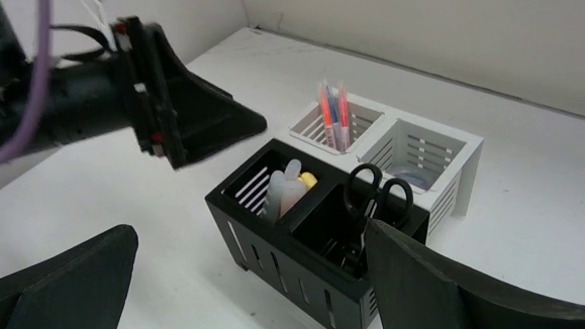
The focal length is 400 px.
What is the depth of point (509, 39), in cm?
57.0
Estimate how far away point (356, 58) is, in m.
0.757
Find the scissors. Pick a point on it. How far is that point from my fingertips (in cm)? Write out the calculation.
Where the fingertips would meet: at (249, 231), depth ~ 14.9 cm
Scissors: at (373, 207), depth ~ 35.6 cm
Ahead = object depth - fingertip depth = 35.6 - 14.9 = 20.7 cm
Right of the fingertips ~ 10.3 cm
Down from the fingertips ~ 0.6 cm
Total distance = sqrt(ahead**2 + right**2 + down**2) = sqrt(20.7**2 + 10.3**2 + 0.6**2) = 23.1 cm
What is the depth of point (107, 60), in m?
0.281
